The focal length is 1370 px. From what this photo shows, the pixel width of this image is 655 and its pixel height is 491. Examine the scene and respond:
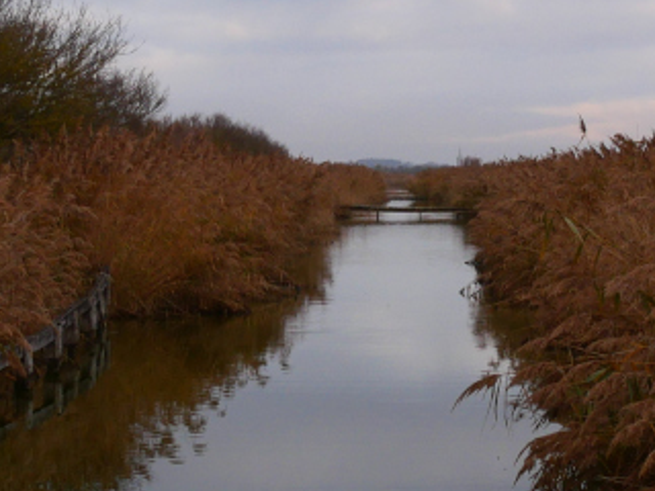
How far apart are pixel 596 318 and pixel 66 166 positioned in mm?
9234

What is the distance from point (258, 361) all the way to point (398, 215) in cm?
3317

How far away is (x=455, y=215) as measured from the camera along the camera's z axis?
45.3m

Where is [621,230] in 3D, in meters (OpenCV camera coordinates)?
(2.10, -0.11, 9.70)

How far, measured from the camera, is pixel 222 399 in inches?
453

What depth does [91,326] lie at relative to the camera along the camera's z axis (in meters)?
14.4

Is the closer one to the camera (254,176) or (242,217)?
(242,217)

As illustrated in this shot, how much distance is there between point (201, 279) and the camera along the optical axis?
17.2 meters

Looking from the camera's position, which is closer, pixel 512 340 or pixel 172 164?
pixel 512 340

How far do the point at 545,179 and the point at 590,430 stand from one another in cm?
1169

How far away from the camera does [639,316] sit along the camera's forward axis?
7.33 metres

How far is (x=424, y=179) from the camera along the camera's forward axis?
60.2 metres

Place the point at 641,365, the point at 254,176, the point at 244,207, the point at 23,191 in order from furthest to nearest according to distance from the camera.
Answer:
1. the point at 254,176
2. the point at 244,207
3. the point at 23,191
4. the point at 641,365

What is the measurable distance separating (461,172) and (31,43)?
26419mm

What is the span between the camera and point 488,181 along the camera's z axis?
3070 centimetres

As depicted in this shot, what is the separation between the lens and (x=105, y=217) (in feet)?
52.4

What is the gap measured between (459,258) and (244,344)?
11723mm

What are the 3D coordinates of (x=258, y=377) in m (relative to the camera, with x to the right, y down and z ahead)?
(-0.62, 1.21, 12.58)

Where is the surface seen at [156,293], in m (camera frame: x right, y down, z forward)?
(-2.05, 0.58, 16.73)

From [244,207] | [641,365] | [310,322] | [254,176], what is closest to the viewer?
[641,365]

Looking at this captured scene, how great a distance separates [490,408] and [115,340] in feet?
18.1

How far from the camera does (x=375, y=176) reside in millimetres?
65794

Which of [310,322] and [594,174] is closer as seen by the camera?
[594,174]
